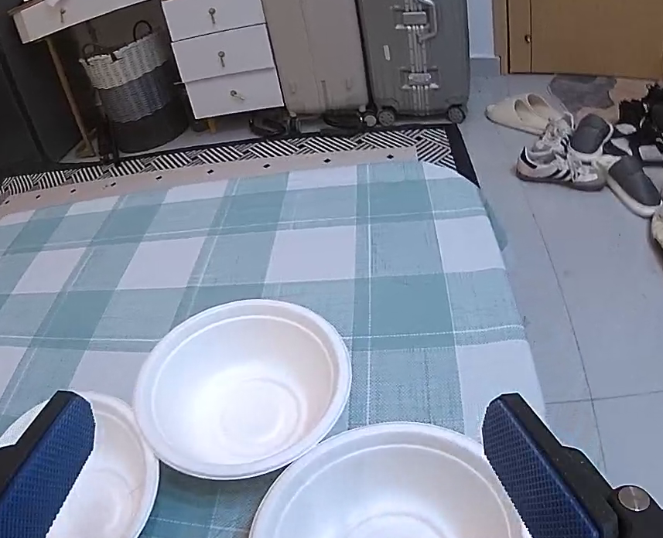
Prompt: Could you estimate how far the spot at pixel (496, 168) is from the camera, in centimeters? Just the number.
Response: 143.2

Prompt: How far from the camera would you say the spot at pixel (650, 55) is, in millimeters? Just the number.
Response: 1904

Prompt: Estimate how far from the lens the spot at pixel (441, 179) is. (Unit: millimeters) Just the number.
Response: 530

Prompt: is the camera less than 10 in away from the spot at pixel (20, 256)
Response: No

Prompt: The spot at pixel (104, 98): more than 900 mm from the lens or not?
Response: Yes

